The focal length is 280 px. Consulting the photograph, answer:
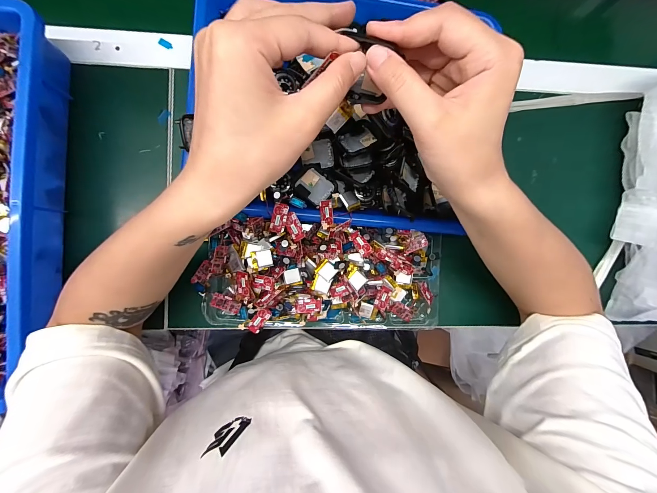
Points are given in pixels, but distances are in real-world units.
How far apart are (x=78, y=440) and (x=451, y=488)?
245 mm

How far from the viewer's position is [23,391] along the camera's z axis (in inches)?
8.03

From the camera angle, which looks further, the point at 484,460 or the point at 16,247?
the point at 16,247

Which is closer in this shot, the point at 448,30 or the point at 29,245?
the point at 448,30

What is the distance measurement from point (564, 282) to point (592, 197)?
0.589ft

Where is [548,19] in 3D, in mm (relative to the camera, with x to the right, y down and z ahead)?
(551, -567, 711)

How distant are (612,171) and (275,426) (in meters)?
0.475

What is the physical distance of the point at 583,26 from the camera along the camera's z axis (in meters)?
0.690

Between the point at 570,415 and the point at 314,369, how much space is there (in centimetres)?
21.9

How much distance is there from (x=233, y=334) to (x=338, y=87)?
0.429m

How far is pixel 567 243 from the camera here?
24.4 centimetres

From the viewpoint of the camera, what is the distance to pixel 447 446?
0.221m

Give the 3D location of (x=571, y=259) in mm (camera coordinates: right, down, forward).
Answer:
(209, 11, 245)

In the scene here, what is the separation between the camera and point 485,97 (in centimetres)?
16.0

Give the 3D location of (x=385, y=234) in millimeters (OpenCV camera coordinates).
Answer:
(59, -13, 295)

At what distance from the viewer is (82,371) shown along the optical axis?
206 mm

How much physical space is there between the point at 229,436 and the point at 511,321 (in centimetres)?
30.7

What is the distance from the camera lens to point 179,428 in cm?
23.5

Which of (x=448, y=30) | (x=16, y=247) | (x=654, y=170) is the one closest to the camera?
(x=448, y=30)

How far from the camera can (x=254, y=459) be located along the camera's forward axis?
7.80 inches

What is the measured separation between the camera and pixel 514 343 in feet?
0.954

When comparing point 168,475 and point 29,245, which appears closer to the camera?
point 168,475

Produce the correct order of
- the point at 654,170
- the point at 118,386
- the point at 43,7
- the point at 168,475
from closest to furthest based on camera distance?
the point at 168,475 → the point at 118,386 → the point at 654,170 → the point at 43,7
